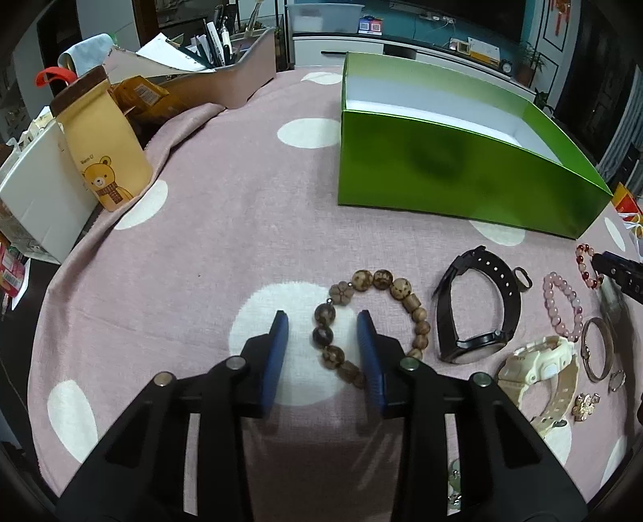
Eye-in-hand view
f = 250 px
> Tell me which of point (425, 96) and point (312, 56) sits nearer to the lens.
point (425, 96)
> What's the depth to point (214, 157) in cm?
21.4
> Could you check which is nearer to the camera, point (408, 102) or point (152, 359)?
point (152, 359)
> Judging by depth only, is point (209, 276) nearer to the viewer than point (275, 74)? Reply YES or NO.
YES
